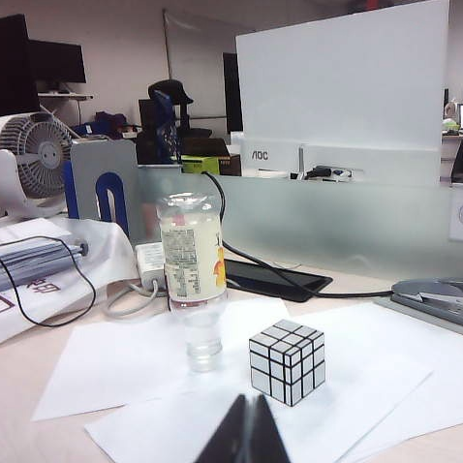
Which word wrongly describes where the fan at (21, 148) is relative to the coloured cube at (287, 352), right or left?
right
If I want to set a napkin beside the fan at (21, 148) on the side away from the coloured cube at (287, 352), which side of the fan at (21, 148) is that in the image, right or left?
left
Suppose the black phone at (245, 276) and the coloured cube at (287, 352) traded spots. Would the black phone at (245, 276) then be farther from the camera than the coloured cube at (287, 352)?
no
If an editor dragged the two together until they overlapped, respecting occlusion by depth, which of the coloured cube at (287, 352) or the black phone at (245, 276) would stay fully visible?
the coloured cube
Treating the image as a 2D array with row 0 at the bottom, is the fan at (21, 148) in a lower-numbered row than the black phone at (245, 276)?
no
